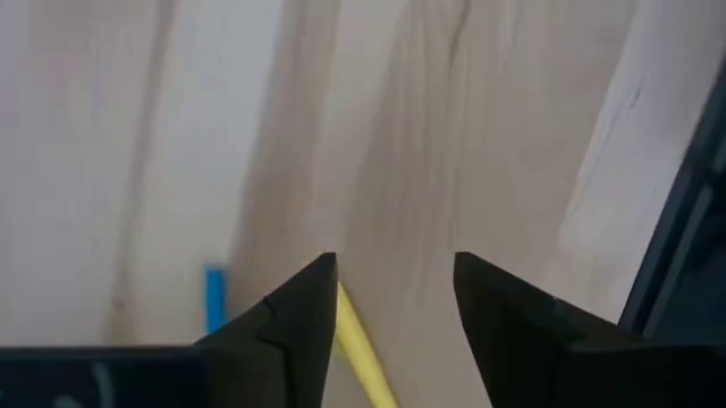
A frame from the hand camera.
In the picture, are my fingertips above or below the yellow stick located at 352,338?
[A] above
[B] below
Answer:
A
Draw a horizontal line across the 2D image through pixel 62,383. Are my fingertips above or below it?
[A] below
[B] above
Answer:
B
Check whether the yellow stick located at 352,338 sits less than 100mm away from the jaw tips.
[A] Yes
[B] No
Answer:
A
